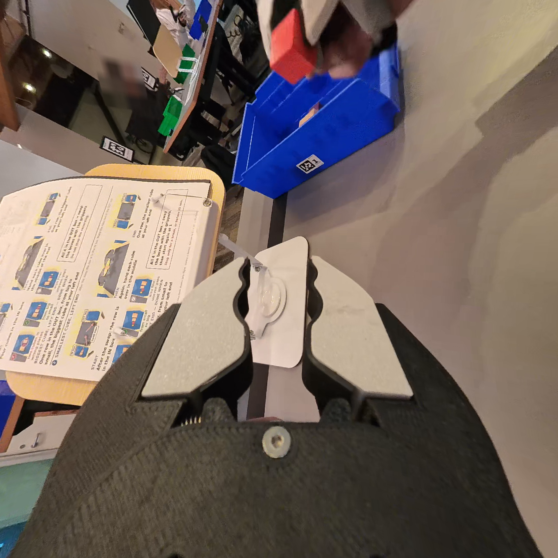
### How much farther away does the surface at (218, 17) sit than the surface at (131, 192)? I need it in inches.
79.3

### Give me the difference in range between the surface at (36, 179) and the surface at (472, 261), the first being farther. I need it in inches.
124.6

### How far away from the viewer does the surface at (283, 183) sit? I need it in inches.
18.3

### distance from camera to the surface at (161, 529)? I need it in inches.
1.5

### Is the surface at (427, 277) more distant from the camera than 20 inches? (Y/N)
N

